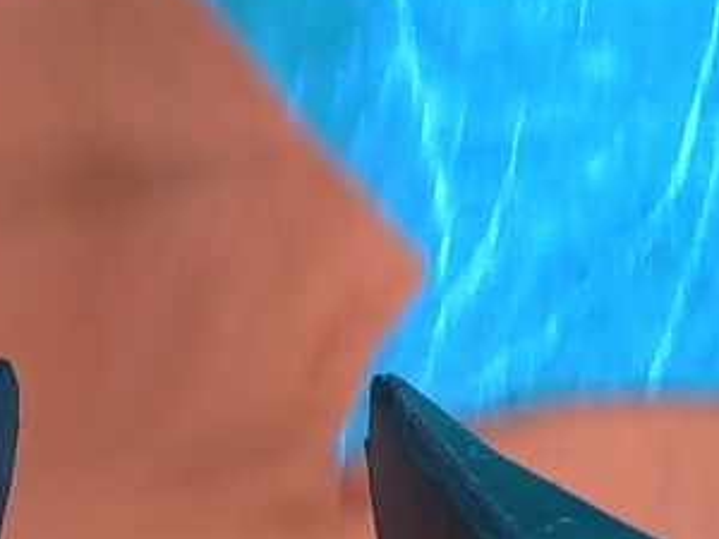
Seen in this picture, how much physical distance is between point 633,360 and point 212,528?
0.576 feet

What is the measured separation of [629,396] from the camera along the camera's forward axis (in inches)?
14.57

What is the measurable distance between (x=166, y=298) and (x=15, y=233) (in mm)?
47

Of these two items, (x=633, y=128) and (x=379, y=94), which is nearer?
(x=379, y=94)

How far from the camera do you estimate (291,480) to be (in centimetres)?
29.4

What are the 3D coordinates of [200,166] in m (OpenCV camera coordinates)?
(-0.044, -0.028, 0.257)

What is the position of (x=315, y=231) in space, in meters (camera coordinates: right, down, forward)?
(-0.014, -0.011, 0.281)

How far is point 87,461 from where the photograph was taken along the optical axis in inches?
10.07

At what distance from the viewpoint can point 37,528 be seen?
25.0 cm

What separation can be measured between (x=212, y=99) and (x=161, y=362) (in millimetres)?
75

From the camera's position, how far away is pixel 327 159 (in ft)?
0.92

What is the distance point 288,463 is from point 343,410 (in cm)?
2.4

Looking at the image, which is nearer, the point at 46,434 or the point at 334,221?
the point at 46,434

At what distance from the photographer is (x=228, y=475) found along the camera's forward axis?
0.28 metres

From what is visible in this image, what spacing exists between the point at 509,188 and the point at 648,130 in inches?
2.50

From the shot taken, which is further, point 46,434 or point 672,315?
point 672,315

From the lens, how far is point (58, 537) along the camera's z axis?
255mm

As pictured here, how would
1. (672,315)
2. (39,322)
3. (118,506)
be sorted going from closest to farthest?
(39,322) < (118,506) < (672,315)

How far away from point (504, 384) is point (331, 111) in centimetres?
11.9

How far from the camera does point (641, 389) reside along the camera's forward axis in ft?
1.22

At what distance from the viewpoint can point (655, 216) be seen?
35.7 centimetres

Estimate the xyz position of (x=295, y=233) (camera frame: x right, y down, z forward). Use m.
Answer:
(-0.019, -0.011, 0.278)

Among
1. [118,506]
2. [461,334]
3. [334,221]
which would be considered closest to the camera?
[118,506]
